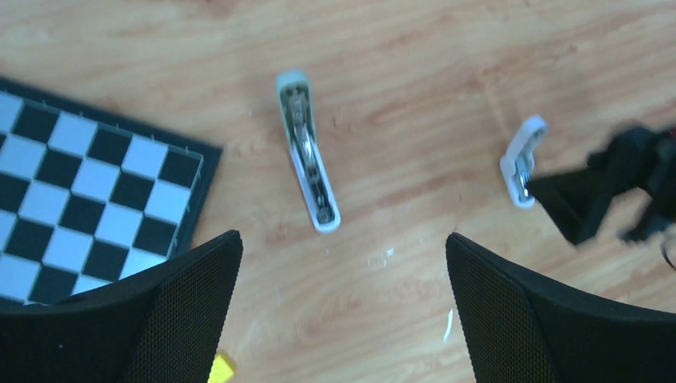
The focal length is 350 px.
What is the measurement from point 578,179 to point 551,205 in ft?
0.127

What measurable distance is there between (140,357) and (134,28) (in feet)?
1.345

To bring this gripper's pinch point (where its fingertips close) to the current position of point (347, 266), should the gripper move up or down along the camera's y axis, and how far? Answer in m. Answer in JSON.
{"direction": "down", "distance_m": 0.061}

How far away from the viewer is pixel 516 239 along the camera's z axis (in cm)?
40.7

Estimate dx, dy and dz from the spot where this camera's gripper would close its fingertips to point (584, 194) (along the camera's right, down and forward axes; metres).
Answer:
(0.183, -0.019, 0.108)

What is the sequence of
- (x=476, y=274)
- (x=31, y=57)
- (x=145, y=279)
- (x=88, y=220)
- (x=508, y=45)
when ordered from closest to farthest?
(x=145, y=279) → (x=476, y=274) → (x=88, y=220) → (x=31, y=57) → (x=508, y=45)

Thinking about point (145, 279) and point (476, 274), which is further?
point (476, 274)

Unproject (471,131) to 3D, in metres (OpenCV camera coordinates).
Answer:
(0.153, -0.076, 0.412)

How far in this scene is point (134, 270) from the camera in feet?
1.092

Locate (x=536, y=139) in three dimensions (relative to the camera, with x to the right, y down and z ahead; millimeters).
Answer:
(204, -59, 363)

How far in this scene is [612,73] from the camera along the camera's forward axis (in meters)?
0.443

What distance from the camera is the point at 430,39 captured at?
1.361ft

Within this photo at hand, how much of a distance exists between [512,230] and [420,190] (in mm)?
122

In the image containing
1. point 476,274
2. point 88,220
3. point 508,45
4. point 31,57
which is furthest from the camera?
point 508,45

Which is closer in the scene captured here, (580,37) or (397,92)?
(397,92)

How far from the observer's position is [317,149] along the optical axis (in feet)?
1.205

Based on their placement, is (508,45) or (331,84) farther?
(508,45)

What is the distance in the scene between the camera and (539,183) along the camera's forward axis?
0.299m

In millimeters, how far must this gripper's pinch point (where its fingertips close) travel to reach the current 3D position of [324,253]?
235

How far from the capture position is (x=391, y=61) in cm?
40.6

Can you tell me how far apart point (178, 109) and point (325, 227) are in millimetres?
204

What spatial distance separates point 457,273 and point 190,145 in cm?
30.5

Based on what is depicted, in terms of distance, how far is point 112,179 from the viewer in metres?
0.337

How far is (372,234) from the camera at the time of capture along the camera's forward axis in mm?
387

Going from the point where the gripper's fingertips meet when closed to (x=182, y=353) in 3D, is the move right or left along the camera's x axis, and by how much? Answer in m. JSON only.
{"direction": "left", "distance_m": 0.045}

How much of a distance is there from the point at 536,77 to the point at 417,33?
16.2 centimetres

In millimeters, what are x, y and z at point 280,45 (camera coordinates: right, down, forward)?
(-73, -171, 391)
